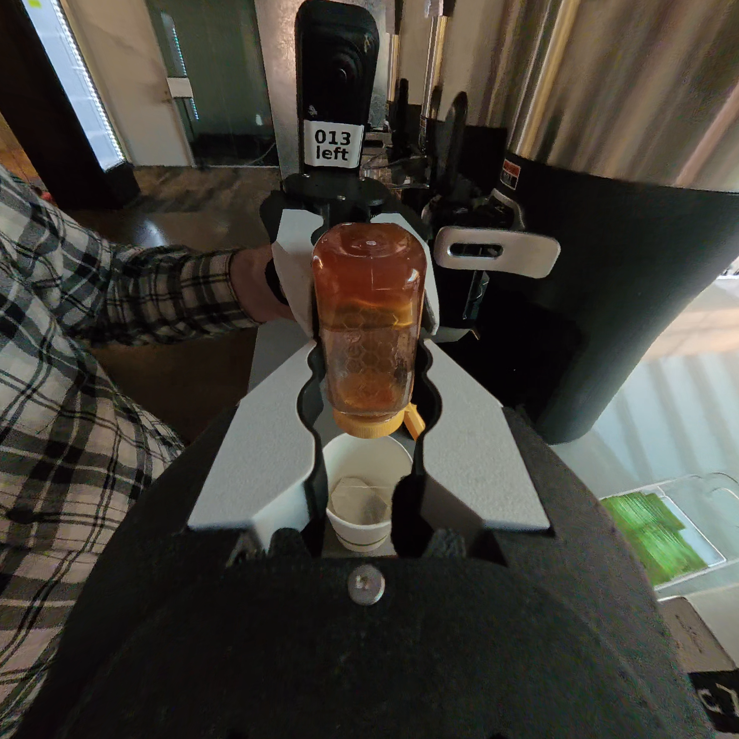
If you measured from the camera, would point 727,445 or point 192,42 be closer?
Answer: point 727,445
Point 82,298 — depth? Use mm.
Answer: 302 millimetres
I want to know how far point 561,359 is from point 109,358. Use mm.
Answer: 2479 millimetres
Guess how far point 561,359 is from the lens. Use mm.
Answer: 337 millimetres
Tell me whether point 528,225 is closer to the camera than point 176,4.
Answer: yes
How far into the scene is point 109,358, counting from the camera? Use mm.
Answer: 1973 millimetres
